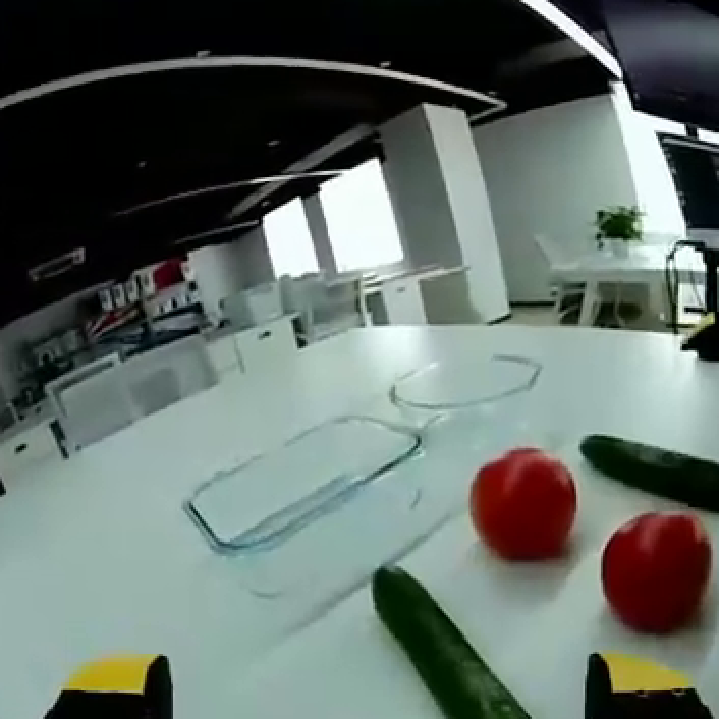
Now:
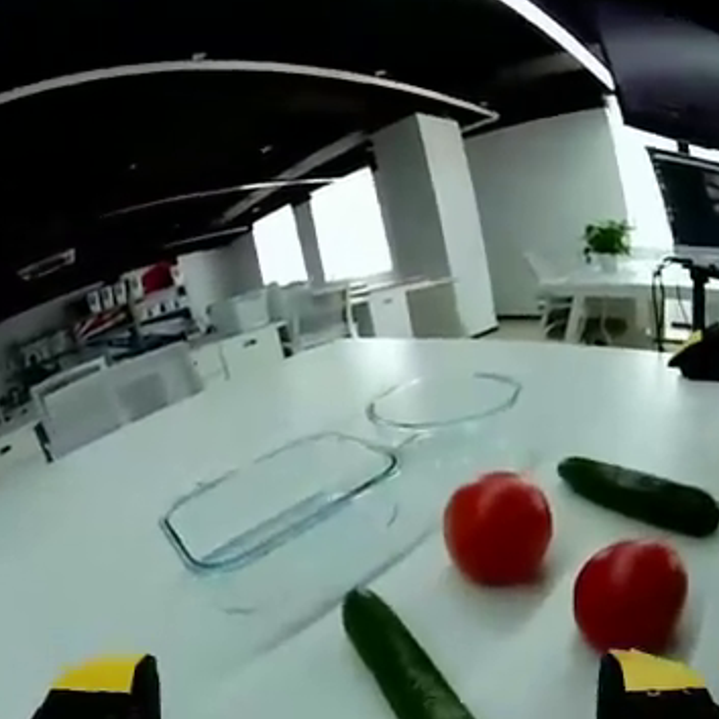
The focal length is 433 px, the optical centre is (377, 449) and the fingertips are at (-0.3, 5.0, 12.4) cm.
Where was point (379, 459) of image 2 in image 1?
[403, 440]
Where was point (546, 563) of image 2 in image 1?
[572, 537]
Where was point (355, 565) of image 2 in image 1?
[381, 545]
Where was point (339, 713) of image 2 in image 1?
[370, 691]
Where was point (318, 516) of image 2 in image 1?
[343, 497]
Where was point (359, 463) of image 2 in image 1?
[380, 446]
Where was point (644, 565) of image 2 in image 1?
[669, 537]
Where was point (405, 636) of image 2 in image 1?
[436, 611]
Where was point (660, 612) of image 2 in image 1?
[686, 583]
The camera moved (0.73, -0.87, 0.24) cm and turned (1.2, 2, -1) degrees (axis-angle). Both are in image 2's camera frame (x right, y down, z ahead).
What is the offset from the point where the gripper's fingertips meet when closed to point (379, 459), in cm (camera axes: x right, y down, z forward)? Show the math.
In image 1: (403, 440)
Lens distortion: small
Without the rotation = (403, 440) rotated by (-1.2, -2, 1) degrees = (388, 449)
Shift in y = 449 - 459 = -10 px
Pixels from centre = 449 - 449 = 0 px
Depth = (focal length * move down - pixels from centre * move ahead) / shift = (433 * (-0.87) - 0 * 0.24) / (-10) = (-376.71 - 0) / (-10) = -376.71 / (-10) = 37.7 cm
Right of the camera = (x - centre x) * depth / focal length = (379 - 377) * 37.7 / 433 = 0.2 cm
Down from the camera = (y - centre y) * depth / focal length = (459 - 449) * 37.7 / 433 = 0.9 cm
From the fingertips = (right, down, depth) - fingertips = (0.2, 0.9, 37.7) - (-0.3, 5.0, 12.4) = (0.5, -4.1, 25.3) cm
If I closed now, would that point be between the fingertips? no
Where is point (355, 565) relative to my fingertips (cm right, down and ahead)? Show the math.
In image 1: (381, 545)
Lens distortion: too large to triangulate
Depth by eye ≈ 33.0 cm
Right of the camera ≈ -1.7 cm
Down from the camera ≈ 9.1 cm
From the fingertips = (right, down, depth) - fingertips = (-1.7, 9.1, 33.0) - (-0.3, 5.0, 12.4) = (-1.4, 4.1, 20.6) cm
If I closed now, would that point be between the fingertips? no
